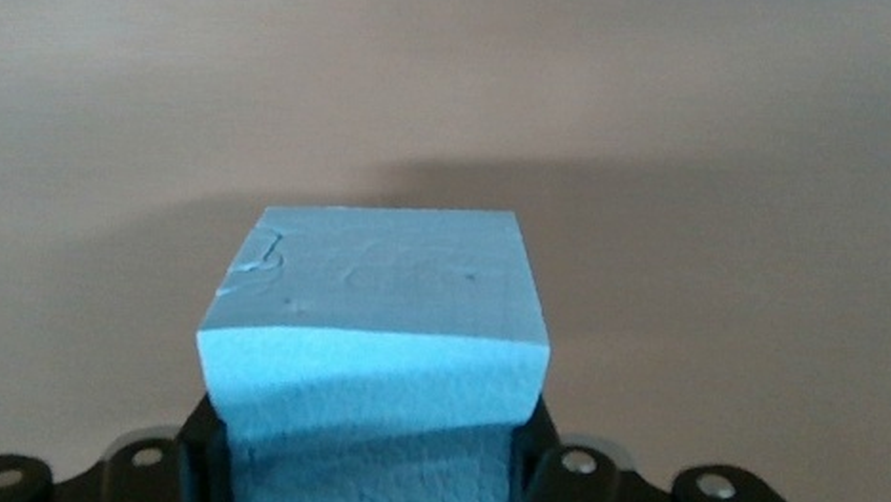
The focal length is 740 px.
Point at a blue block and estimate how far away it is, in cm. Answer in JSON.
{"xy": [374, 336], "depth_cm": 11.7}
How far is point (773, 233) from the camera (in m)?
0.238
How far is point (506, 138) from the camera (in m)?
0.231
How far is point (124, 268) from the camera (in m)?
0.237
